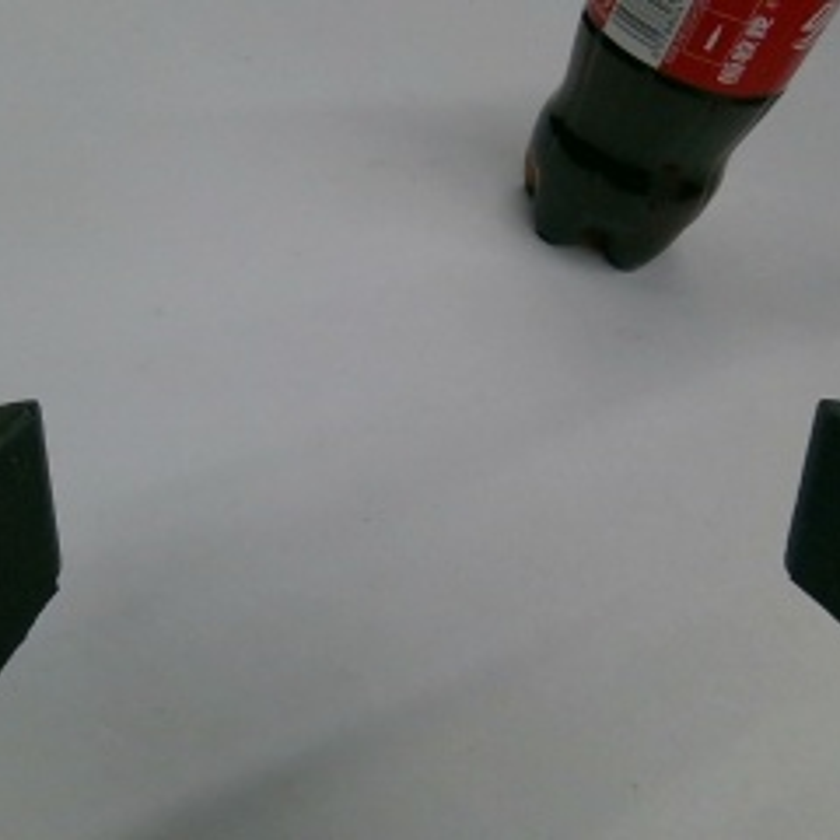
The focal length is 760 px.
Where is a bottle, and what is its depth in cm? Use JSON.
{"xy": [684, 64], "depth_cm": 19.3}
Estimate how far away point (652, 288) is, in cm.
24.7
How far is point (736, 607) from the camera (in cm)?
17.9
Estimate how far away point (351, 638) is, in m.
0.15
